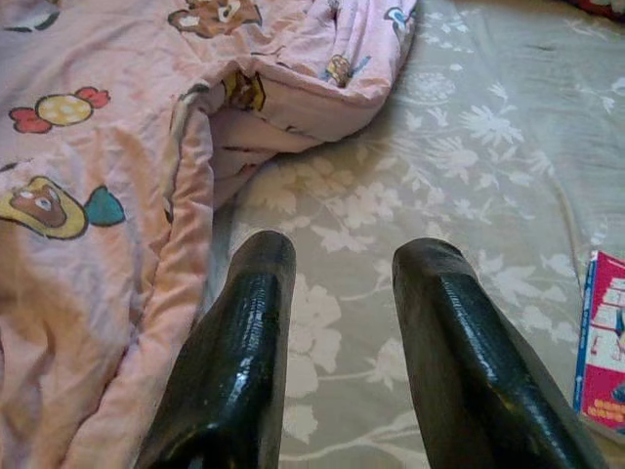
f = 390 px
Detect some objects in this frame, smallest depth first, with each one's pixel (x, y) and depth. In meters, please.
1. pink book: [599, 401]; 0.301 m
2. pink cartoon blanket: [125, 125]; 0.357 m

